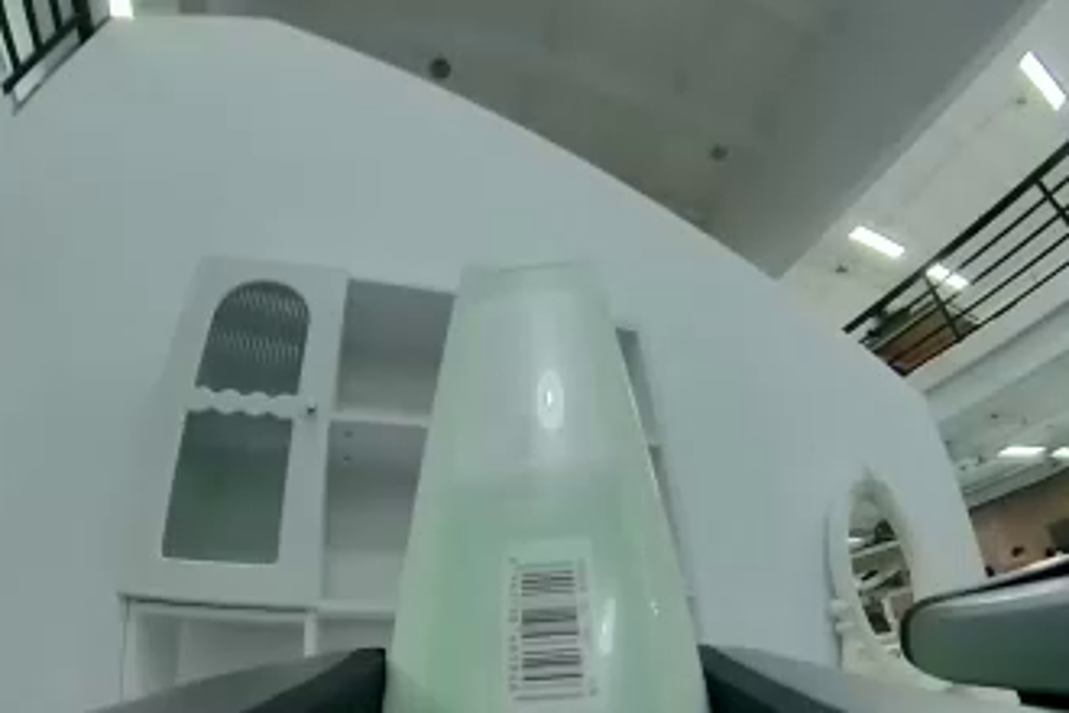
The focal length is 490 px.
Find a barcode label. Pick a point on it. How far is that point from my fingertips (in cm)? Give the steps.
Where the fingertips would meet: at (568, 636), depth ~ 11.0 cm
Barcode label: at (549, 591), depth ~ 8.6 cm
Forward = object depth - fingertip depth = 8.6 - 11.0 = -2.4 cm
Right of the fingertips ~ -0.5 cm
Down from the fingertips ~ -2.0 cm
Total distance = sqrt(forward**2 + right**2 + down**2) = sqrt((-2.4)**2 + (-0.5)**2 + (-2.0)**2) = 3.2 cm
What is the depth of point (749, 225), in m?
5.586
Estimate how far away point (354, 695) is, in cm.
7.5
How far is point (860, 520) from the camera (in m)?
1.504
